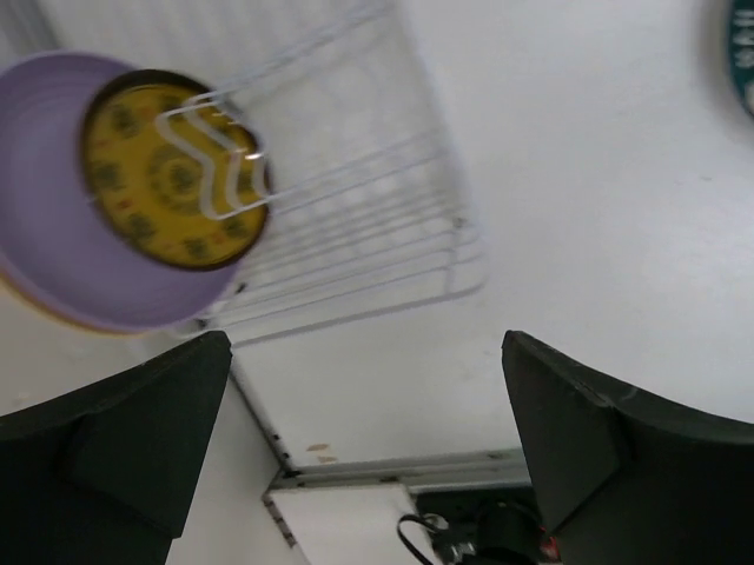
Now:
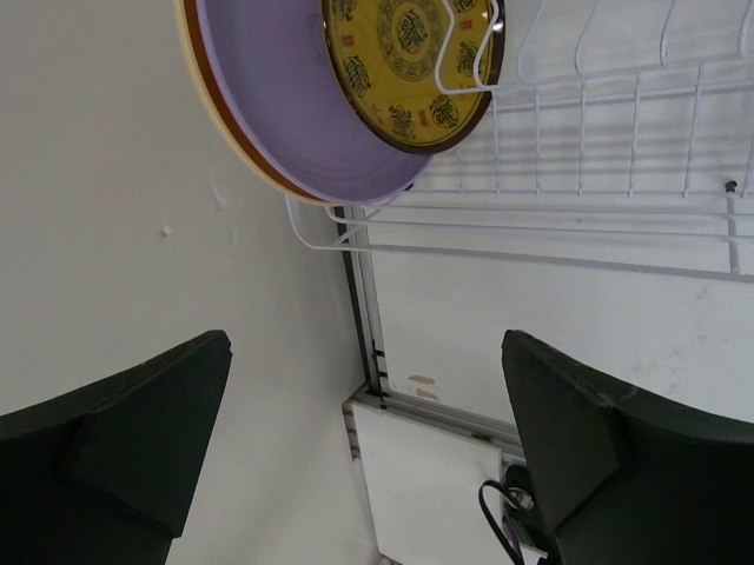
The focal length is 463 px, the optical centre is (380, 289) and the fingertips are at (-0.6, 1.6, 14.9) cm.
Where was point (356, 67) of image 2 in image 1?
[138, 222]
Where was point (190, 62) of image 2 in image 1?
out of view
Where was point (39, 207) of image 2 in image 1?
out of view
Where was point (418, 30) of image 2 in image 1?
[186, 176]
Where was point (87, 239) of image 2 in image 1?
out of view
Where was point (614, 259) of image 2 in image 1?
[412, 298]
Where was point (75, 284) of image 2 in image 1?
out of view
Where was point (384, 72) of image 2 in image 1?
[166, 216]
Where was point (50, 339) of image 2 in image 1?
out of view
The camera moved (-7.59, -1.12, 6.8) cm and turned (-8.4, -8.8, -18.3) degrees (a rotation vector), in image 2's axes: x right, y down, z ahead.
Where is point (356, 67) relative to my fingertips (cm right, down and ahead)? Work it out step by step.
Match in image 1: (138, 222)
Lens distortion: small
Corrected for the turn = (138, 222) rotated by (8.4, 8.8, 18.3) degrees = (256, 97)
Disparity in x = 256 - 356 = -100 px
Pixels from centre = 256 - 380 = -124 px
Depth = (focal length * move right - pixels from centre * move ahead) / disparity = (463 * (-7.59) - (-124) * 6.8) / (-100) = (-3514.17 - (-843.2)) / (-100) = -2670.97 / (-100) = 26.7 cm
Right of the camera = (x - centre x) * depth / focal length = (356 - 380) * 26.7 / 463 = -1.4 cm
Down from the camera = (y - centre y) * depth / focal length = (67 - 289) * 26.7 / 463 = -12.8 cm
From the fingertips = (right, down, depth) - fingertips = (-1.4, -12.8, 26.7) - (-0.6, 1.6, 14.9) = (-0.8, -14.4, 11.8) cm
Between the fingers? no
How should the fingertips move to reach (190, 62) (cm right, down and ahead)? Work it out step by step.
Match in image 1: out of view, so can't triangulate
Depth by eye ~ 21.5 cm
Right of the camera ~ -9.0 cm
Down from the camera ~ -10.7 cm
From the fingertips = (right, down, depth) - fingertips = (-9.0, -10.7, 21.5) - (-0.6, 1.6, 14.9) = (-8.4, -12.3, 6.6) cm
Between the fingers? no
